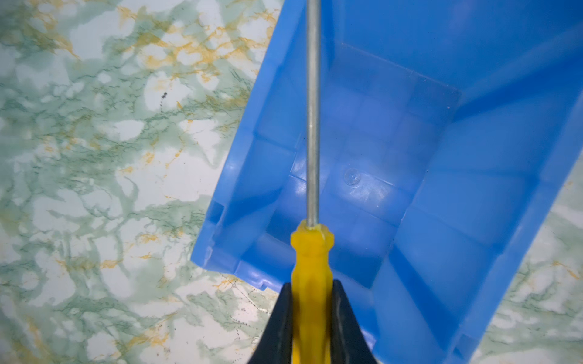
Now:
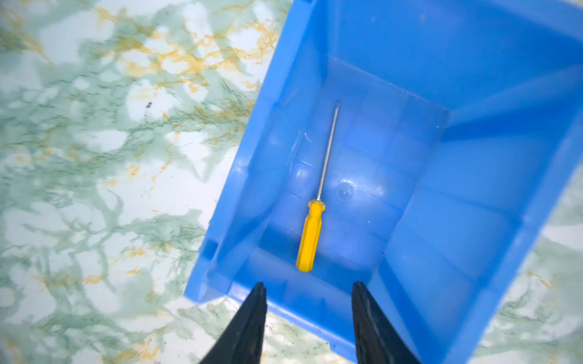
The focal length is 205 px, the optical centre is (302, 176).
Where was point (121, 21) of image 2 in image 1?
[140, 18]
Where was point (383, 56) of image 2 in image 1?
[390, 35]
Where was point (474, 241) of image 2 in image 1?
[488, 209]
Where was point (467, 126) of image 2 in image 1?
[479, 102]
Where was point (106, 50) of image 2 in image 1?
[127, 45]
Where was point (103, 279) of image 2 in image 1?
[118, 264]
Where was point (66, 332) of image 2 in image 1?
[84, 315]
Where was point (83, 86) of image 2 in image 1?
[105, 79]
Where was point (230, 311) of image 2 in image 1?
[238, 298]
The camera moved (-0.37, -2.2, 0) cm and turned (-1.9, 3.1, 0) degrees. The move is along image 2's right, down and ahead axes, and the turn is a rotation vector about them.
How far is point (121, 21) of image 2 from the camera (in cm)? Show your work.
Same point in image 1: (140, 18)
Lens distortion: small, but non-square pixels can throw off triangulation
Depth by eye ~ 22.1 cm
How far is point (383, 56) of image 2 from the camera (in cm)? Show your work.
Same point in image 1: (390, 35)
Lens distortion: small, but non-square pixels can throw off triangulation
Depth by eye ~ 16.7 cm
